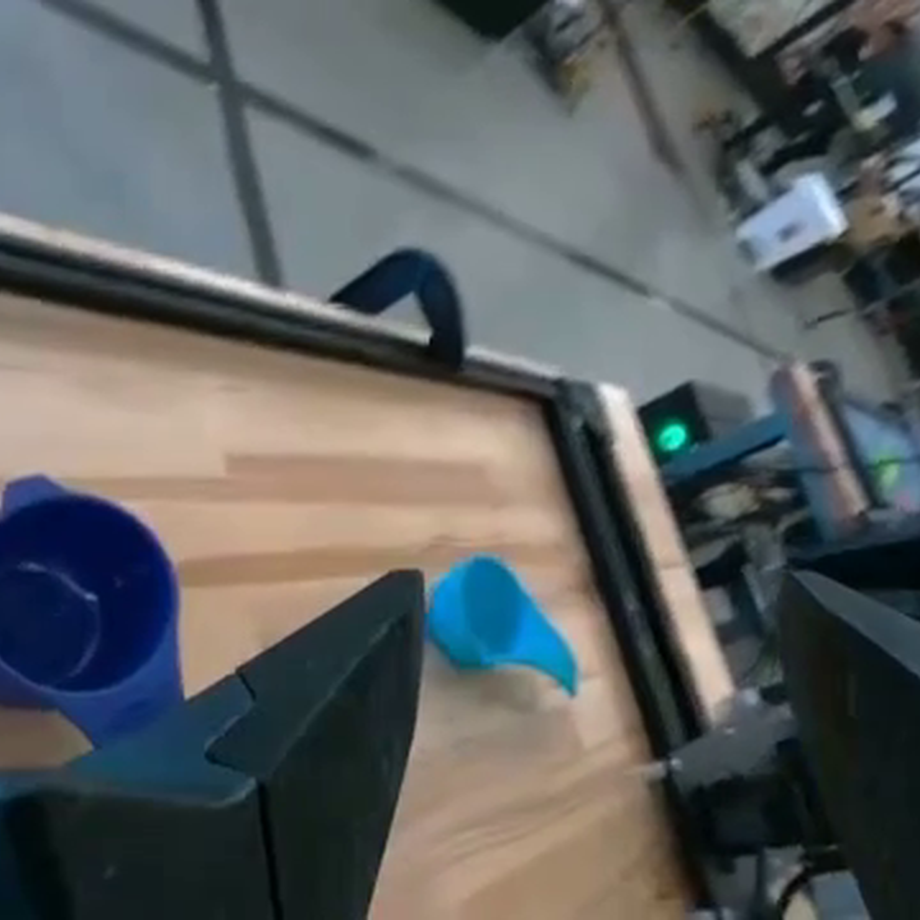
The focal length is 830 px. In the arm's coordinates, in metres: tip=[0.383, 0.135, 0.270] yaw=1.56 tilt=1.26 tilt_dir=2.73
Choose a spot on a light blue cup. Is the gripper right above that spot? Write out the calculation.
Light blue cup: pixel (494, 629)
Where the gripper would land: left of the picture
Gap right in the picture ≈ 0.252 m
Gap up in the picture ≈ 0.204 m
Picture right, in the arm's axes = (cos(yaw), sin(yaw)) = (cos(1.56), sin(1.56)) = (0.011, 1.000)
Picture up, in the arm's axes = (-sin(yaw), cos(yaw)) = (-1.000, 0.011)
Move = gap right · picture right + gap up · picture up = 0.252 · (0.011, 1.000) + 0.204 · (-1.000, 0.011) = (-0.201, 0.254) m
Target = tip + move = (0.383, 0.135) + (-0.201, 0.254) = (0.182, 0.389) m
Length of the move = √((-0.201)² + 0.254²) = 0.324 m
Lined up (within 0.02 m)? 0.324 ≥ 0.02, so no
